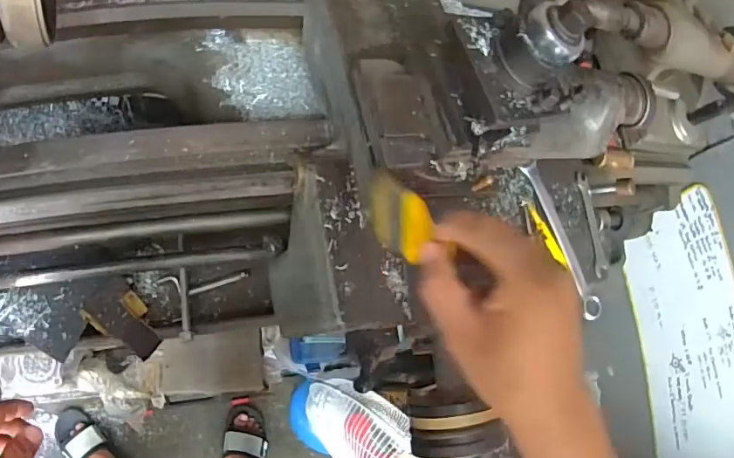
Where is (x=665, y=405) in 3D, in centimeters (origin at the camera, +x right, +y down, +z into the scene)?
(70.5, 35.4, 103.3)

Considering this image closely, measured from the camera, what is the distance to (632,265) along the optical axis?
1135 millimetres

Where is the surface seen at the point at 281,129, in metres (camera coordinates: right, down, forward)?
(-0.087, -0.106, 0.559)

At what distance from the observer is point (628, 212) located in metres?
0.95

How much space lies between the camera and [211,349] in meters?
0.99

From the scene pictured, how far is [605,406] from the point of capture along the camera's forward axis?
47.68 inches

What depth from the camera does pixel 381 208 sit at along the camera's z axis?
0.44 metres

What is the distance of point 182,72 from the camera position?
676 millimetres

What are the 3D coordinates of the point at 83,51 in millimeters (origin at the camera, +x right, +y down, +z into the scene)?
(-346, -240, 594)

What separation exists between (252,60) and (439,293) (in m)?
0.44

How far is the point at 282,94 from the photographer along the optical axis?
2.060 feet

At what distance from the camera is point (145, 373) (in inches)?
40.81

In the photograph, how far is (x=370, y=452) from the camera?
94.6 centimetres
